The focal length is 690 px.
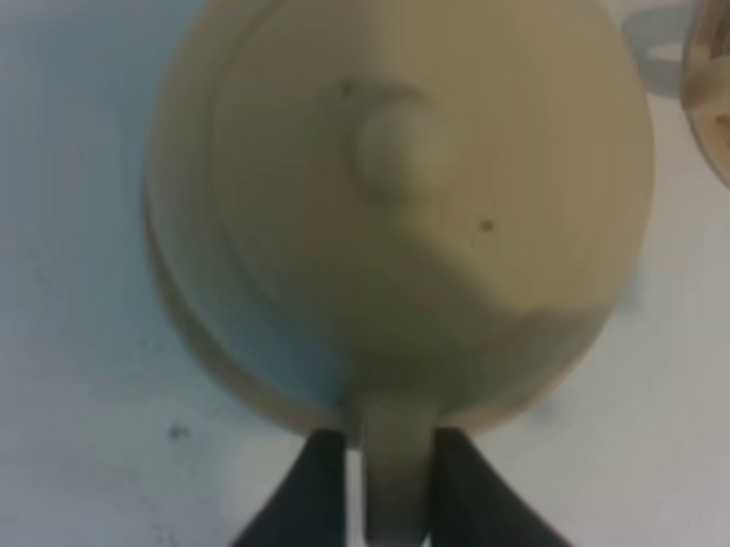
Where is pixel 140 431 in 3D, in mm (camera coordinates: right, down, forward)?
(-53, 38, 166)

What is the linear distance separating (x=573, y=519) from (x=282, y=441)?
3.30 inches

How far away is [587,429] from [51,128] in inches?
6.01

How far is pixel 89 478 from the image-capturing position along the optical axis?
0.549 ft

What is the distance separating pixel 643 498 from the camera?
0.19 metres

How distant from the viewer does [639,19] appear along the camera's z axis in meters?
0.17

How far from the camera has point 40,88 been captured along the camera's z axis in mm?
155

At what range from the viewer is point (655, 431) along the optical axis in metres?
0.19

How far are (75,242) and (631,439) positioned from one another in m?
0.15

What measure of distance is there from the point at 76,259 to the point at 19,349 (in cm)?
2.4

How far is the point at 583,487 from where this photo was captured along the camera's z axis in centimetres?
19.0

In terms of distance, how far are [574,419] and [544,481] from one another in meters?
0.02

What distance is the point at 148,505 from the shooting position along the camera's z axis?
0.17m

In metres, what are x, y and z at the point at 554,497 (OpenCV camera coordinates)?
(0.051, 0.061, 0.188)

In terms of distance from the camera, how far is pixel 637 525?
0.19m

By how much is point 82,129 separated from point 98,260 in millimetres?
29

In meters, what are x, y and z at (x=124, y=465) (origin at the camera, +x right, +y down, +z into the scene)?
(-0.057, 0.047, 0.167)

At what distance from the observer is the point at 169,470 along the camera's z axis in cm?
16.8
